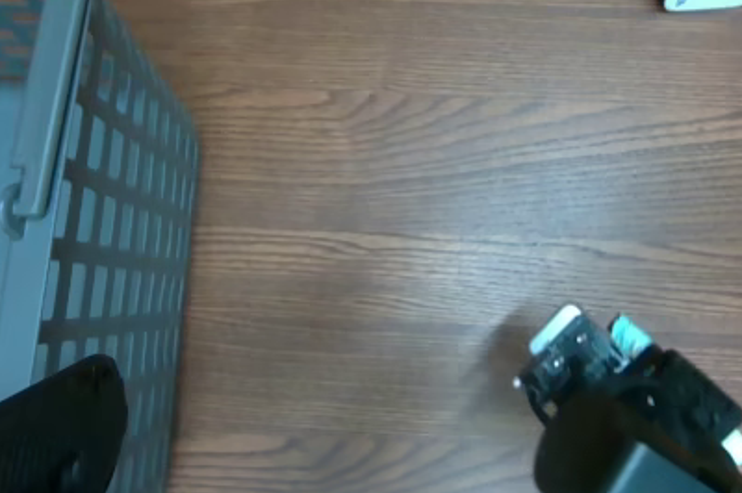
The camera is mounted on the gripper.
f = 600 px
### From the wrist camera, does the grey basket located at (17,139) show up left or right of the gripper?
left

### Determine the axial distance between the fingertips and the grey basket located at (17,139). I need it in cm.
about 13.4 centimeters

